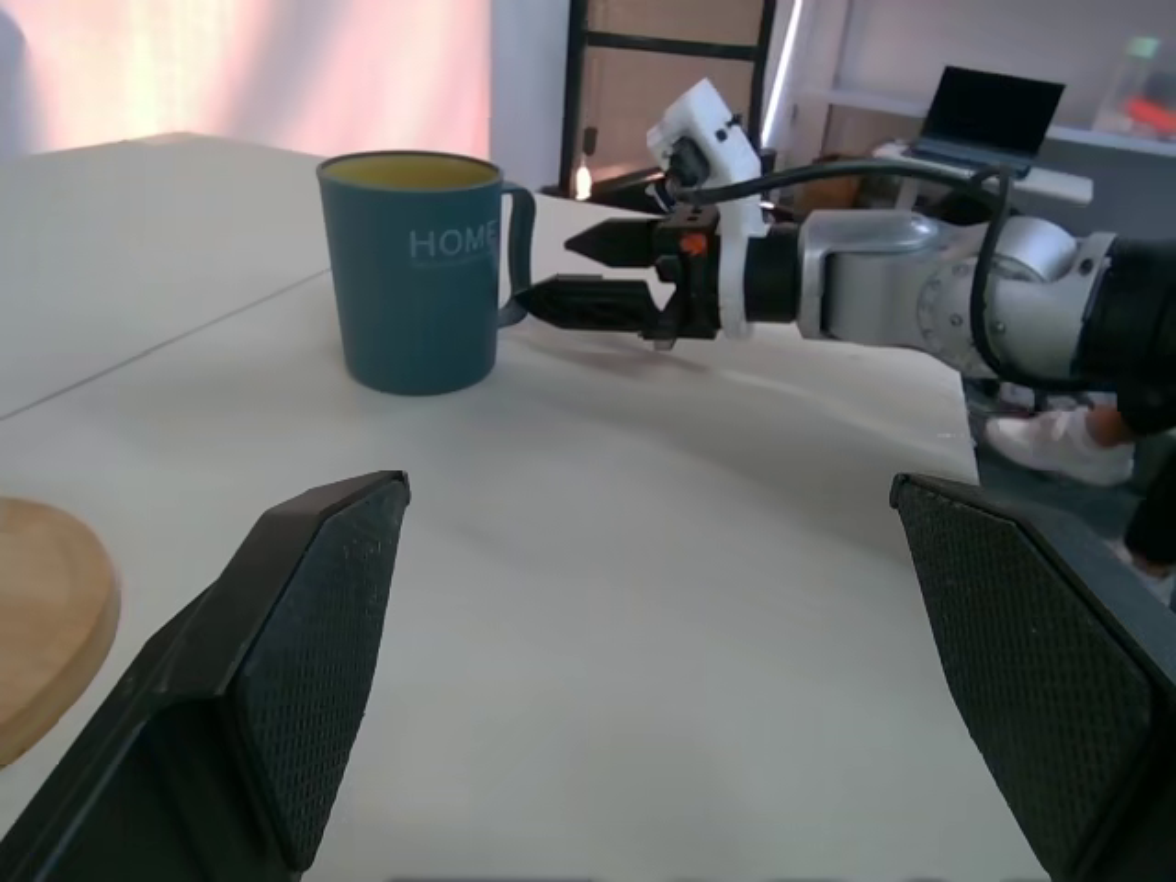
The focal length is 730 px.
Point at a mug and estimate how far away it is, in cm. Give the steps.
Location: (418, 272)
Edge pixels: (331, 272), (497, 272)
Apparent span = 497 - 331 = 166 px
Real span ≈ 7.6 cm
Depth = focal length · real span / apparent span = 730 · 7.6 / 166 = 33.4 cm
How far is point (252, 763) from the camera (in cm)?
6.1
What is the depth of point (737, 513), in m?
0.30
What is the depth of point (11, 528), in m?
0.24
